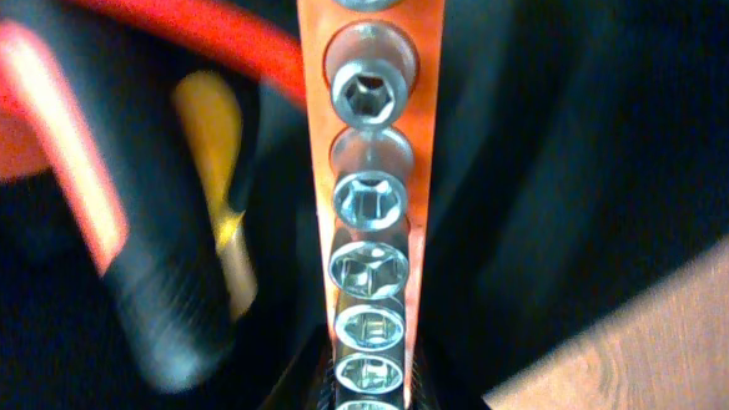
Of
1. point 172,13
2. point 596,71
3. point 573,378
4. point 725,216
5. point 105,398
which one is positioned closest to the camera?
point 172,13

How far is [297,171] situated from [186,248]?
2.46 inches

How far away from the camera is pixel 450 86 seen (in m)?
0.129

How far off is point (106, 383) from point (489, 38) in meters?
0.146

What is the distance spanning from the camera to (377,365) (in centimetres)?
7.6

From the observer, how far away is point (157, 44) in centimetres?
6.2

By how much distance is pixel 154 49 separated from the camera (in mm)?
62

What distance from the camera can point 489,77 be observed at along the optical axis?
130 millimetres

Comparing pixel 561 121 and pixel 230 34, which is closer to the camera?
pixel 230 34

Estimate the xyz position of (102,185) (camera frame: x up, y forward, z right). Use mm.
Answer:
(3, 64, -41)

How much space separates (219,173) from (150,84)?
0.068ft

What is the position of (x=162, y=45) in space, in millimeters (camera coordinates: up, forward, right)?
(24, 62, -31)

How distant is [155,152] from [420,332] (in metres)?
0.060

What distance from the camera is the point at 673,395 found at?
35.0 centimetres

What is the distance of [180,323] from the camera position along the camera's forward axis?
3.03 inches

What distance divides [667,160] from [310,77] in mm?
92

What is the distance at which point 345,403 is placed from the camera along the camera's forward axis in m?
0.081

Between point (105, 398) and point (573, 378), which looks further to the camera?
point (573, 378)

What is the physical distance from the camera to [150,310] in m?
0.074

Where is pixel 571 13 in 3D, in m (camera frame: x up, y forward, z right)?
(0.060, 0.123, 0.064)

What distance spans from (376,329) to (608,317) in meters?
0.051

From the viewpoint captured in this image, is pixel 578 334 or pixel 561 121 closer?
pixel 578 334

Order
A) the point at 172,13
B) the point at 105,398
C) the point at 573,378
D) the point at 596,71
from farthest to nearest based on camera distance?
the point at 573,378 > the point at 596,71 > the point at 105,398 > the point at 172,13
